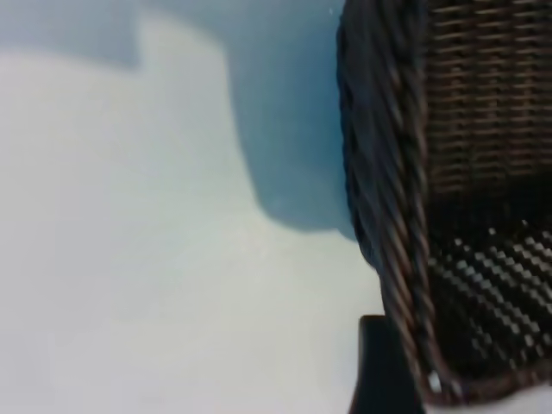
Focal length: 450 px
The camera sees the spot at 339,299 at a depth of sixteen centimetres.
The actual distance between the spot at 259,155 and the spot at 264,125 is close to one centimetre.
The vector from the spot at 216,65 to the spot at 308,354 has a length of eleven centimetres.
